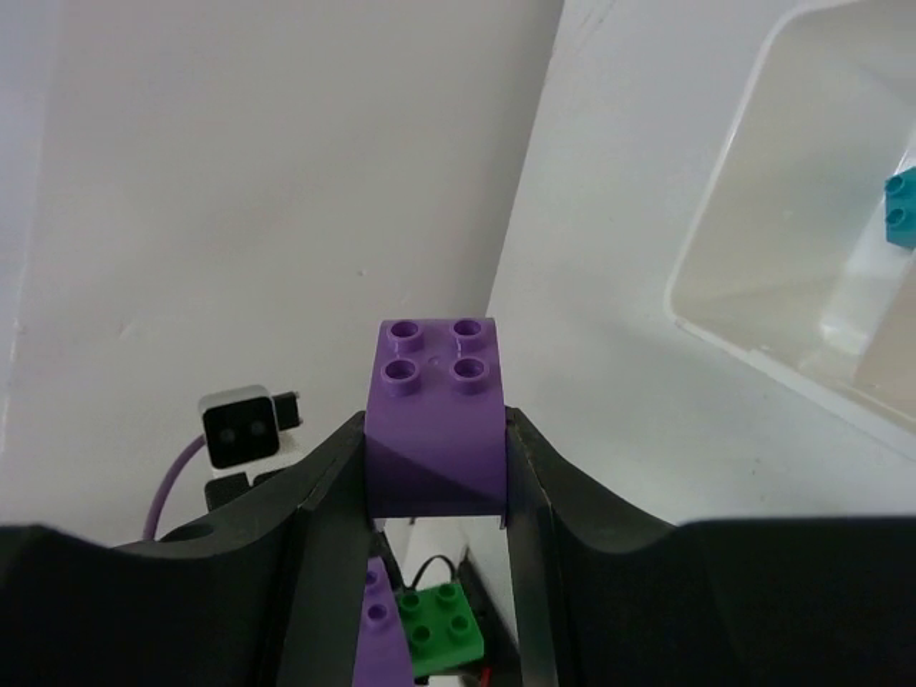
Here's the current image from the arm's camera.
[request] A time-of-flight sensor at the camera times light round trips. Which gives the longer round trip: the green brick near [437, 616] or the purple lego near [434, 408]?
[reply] the green brick
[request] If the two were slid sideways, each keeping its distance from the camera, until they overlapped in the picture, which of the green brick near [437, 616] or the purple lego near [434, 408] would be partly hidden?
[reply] the green brick
